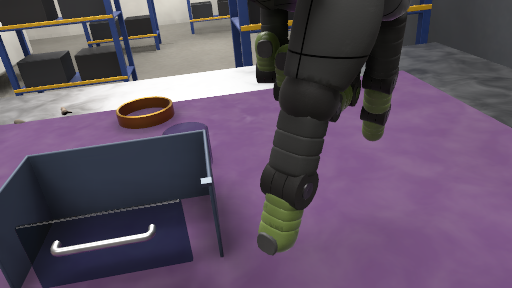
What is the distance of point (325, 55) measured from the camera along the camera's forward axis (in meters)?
0.13

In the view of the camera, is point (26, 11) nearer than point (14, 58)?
Yes

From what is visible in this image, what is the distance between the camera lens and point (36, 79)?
10.269 ft

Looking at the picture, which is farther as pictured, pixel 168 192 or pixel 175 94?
pixel 175 94

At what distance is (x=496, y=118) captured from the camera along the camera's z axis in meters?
0.53

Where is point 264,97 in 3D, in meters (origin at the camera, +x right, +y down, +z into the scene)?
(0.015, -0.081, 0.656)

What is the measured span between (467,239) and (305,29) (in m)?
0.28

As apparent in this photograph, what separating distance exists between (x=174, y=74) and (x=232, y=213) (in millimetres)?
3608

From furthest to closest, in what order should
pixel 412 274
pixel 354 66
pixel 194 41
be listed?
pixel 194 41 > pixel 412 274 > pixel 354 66

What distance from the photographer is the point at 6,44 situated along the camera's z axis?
375.5 cm

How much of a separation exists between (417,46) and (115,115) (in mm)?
699

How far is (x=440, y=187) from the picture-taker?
38.4 centimetres

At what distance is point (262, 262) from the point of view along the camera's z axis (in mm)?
313

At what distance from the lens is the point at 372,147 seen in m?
0.47

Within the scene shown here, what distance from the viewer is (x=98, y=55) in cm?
312.8

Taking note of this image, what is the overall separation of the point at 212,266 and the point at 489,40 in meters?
1.84

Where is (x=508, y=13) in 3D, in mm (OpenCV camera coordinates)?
(1044, -540, 1566)

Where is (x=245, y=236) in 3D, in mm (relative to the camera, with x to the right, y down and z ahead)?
(-10, 84, 343)

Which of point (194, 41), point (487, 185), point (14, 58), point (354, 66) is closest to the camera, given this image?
point (354, 66)

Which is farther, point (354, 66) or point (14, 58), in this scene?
point (14, 58)

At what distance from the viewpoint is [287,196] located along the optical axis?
141 millimetres

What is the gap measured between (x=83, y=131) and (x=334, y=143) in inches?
15.13

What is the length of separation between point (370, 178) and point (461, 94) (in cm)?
32.0
